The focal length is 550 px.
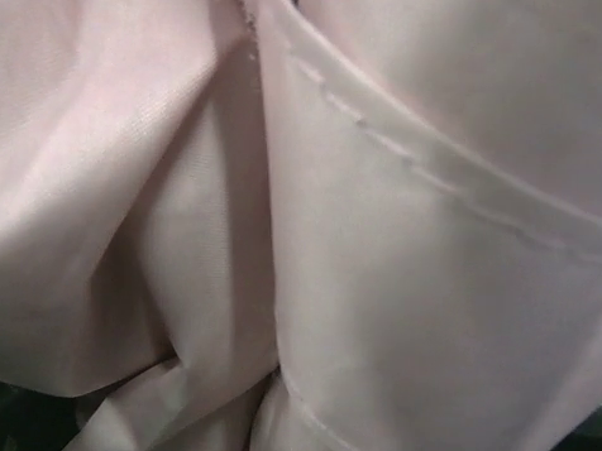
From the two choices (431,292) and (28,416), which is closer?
(431,292)

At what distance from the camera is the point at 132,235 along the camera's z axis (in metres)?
0.067

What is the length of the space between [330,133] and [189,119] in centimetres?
1.7

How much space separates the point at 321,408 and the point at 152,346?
0.026 m

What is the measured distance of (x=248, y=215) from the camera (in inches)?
2.69

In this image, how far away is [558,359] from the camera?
0.201 feet

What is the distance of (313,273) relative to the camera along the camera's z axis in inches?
2.47

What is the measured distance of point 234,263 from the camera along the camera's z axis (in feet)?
0.229

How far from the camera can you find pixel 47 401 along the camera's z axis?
8.8 centimetres

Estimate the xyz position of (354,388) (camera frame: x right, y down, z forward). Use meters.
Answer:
(0.006, 0.020, 0.066)

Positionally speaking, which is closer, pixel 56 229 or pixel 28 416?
pixel 56 229

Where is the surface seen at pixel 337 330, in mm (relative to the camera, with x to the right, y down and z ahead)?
(4, 12, 64)

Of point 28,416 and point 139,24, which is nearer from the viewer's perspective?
point 139,24

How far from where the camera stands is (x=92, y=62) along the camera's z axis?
0.060 metres

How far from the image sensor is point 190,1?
0.201ft

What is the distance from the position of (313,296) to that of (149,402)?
0.105ft

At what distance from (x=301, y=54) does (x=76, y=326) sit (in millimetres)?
42

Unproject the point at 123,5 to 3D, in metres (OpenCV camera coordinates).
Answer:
(-0.020, -0.024, 0.061)

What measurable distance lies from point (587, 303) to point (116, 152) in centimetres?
5.2

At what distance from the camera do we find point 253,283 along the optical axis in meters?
0.072
